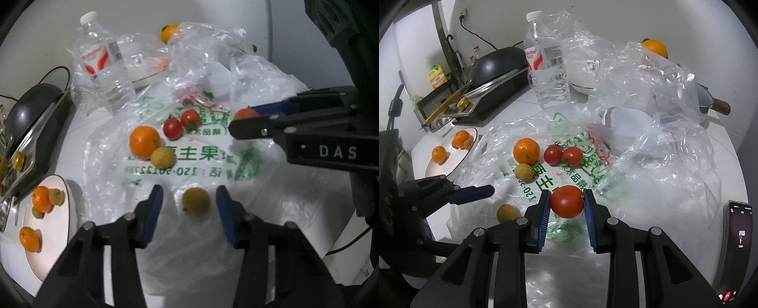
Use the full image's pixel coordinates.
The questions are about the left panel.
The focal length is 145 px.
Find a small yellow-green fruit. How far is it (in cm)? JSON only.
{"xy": [196, 201], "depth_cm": 11.9}
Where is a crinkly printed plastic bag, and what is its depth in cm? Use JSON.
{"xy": [213, 154], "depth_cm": 17.1}
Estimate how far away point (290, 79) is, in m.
0.15
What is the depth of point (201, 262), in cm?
9.7
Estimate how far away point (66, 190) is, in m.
0.13
